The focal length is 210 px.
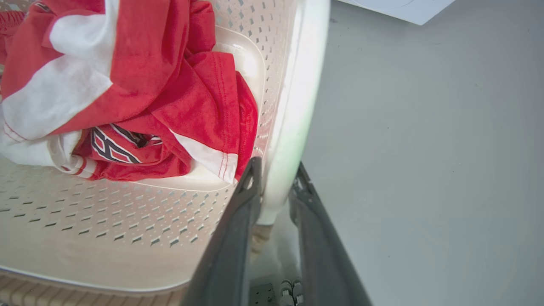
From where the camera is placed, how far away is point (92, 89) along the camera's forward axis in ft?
0.559

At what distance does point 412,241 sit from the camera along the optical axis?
39.7cm

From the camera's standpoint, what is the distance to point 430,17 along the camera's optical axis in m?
0.372

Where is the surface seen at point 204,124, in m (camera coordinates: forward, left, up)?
(0.208, 0.064, 0.027)

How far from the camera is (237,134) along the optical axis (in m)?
0.217

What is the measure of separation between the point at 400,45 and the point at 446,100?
0.464ft

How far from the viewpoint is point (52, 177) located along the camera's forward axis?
8.29 inches

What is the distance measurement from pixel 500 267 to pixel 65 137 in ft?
2.399

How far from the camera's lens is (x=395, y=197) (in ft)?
1.312

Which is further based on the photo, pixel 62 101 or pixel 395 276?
pixel 395 276

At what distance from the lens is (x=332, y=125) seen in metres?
0.408

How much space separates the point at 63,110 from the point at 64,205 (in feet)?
0.283

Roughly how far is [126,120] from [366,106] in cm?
39.1

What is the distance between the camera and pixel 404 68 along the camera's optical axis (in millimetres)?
408

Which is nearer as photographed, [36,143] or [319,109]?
[36,143]

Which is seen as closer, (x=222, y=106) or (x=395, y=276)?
(x=222, y=106)

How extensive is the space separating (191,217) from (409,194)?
0.399 m

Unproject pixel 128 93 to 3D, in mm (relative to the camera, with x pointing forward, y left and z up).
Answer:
(177, 120, 50)

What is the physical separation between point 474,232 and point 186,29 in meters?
0.586

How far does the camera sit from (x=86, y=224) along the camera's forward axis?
0.173 metres

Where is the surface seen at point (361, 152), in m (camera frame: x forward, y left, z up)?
(0.405, -0.178, 0.000)
